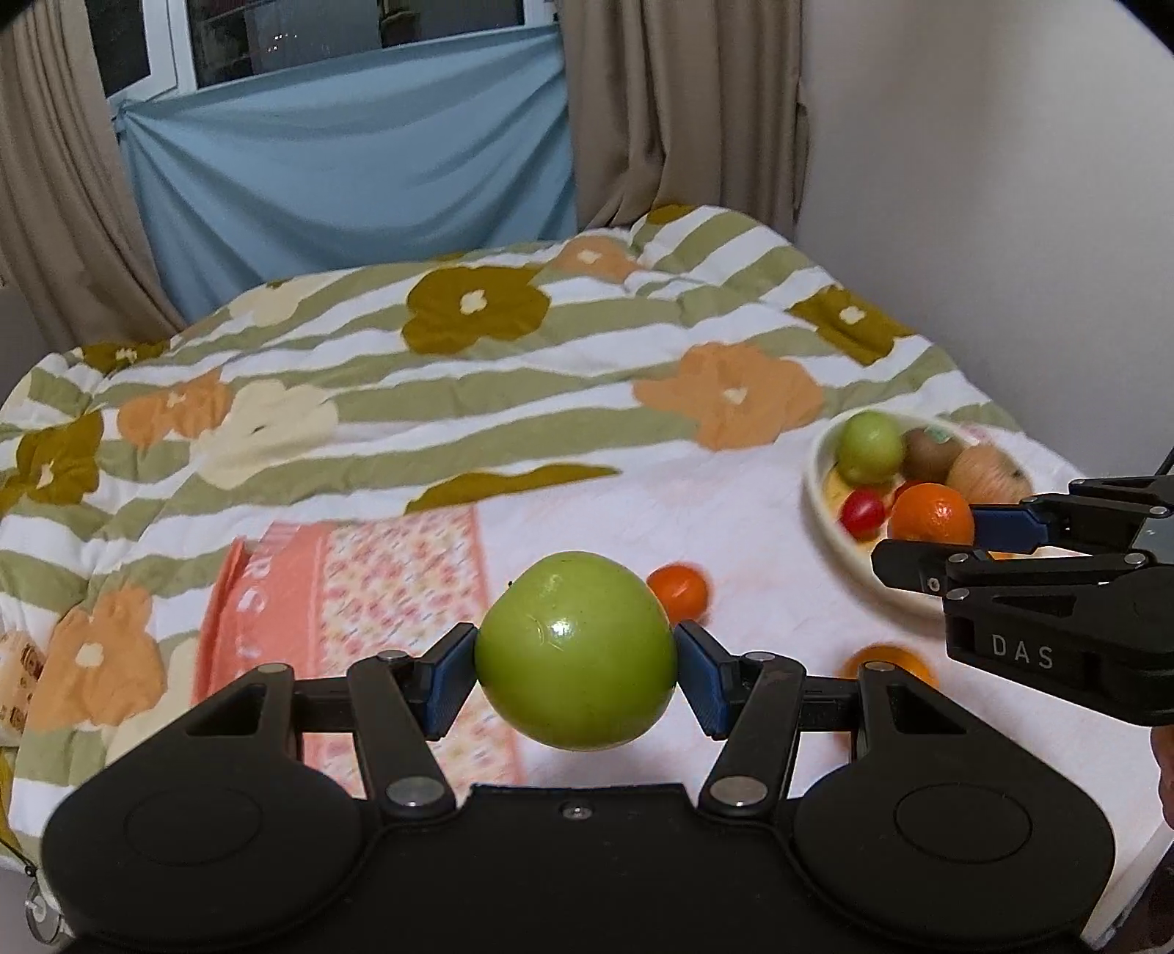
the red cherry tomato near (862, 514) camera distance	12.8 inches
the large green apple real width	2.0 inches
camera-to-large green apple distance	4.9 inches
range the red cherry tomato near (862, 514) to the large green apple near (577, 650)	10.8 inches
